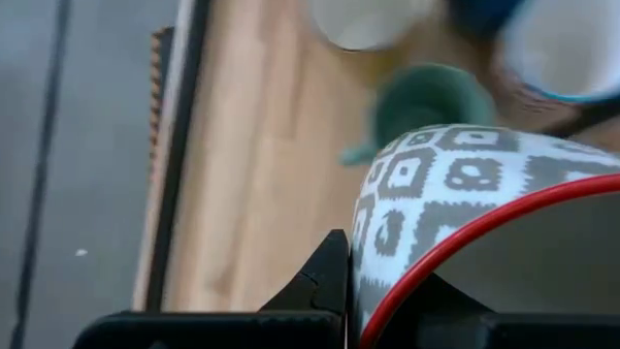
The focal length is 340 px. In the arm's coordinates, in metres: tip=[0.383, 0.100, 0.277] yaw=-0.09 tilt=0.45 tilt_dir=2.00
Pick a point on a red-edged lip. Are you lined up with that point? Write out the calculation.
Red-edged lip: at (501, 217)
Where the gripper would land: (397, 215)
Offset right in the image ≈ 0.031 m
Offset up in the image ≈ 0.012 m
Image right, in the arm's axes = (cos(yaw), sin(yaw)) = (cos(-0.09), sin(-0.09)) = (0.996, -0.090)
Image up, in the arm's axes = (-sin(yaw), cos(yaw)) = (0.090, 0.996)
Move = offset right · image right + offset up · image up = 0.031 · (0.996, -0.090) + 0.012 · (0.090, 0.996) = (0.032, 0.009) m
Goal = tip + move = (0.383, 0.100) + (0.032, 0.009) = (0.415, 0.109) m
Length of the move = √(0.032² + 0.009²) = 0.033 m
Lined up (within 0.02 m)? 0.033 ≥ 0.02, so no
